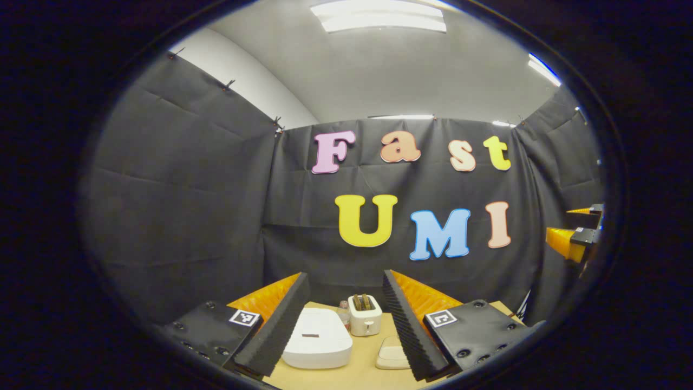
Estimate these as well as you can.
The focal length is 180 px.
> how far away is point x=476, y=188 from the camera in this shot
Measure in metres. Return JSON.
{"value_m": 0.81}
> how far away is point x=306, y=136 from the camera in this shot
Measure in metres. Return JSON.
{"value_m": 1.29}
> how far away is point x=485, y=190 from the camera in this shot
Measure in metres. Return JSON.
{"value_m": 0.79}
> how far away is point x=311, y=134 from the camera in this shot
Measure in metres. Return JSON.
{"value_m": 1.29}
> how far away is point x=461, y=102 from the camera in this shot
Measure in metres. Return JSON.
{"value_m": 2.00}
